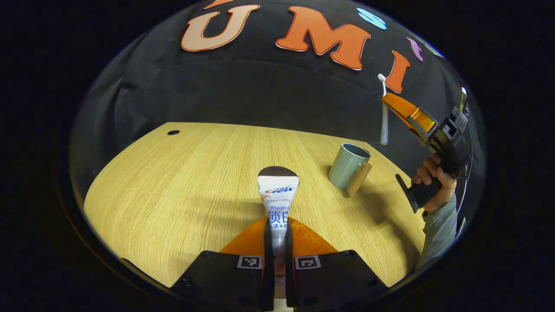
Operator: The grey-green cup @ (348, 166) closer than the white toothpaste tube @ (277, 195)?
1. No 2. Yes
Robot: 1.
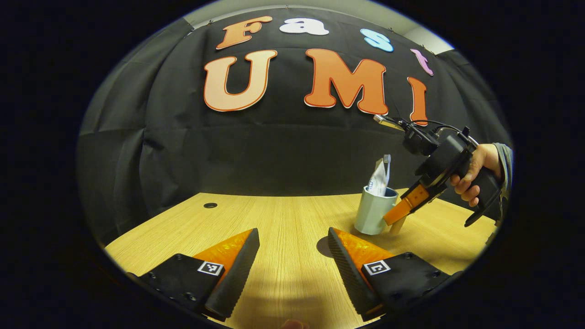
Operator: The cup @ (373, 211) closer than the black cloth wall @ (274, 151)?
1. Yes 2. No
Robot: 1.
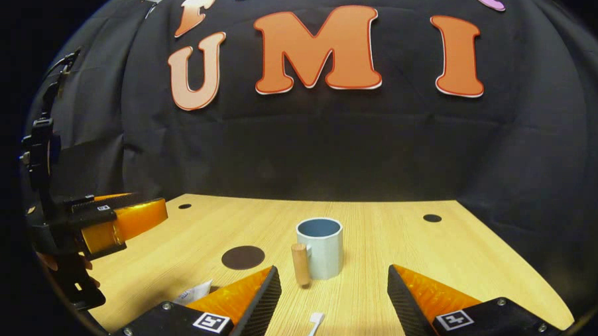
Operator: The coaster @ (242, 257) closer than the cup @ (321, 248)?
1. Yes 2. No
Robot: 2.
